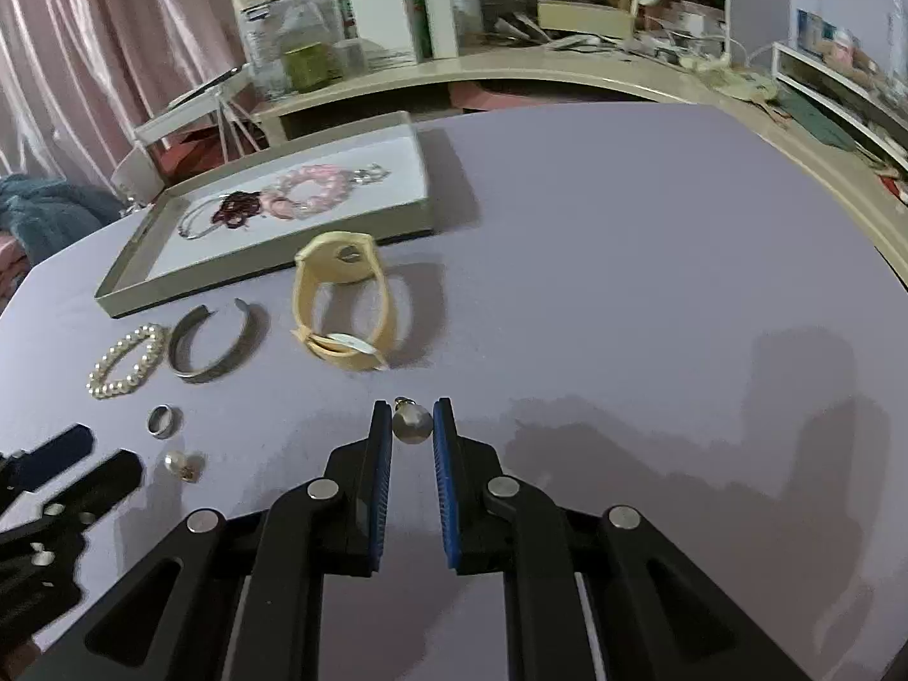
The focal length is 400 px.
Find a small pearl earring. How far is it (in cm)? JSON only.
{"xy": [412, 424], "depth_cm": 12.0}
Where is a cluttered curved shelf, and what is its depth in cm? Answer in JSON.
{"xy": [542, 68], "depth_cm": 54.8}
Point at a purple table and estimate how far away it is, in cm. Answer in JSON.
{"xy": [638, 282], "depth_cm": 19.6}
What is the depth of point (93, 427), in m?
0.200
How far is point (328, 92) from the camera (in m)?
0.639
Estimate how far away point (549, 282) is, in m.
0.209
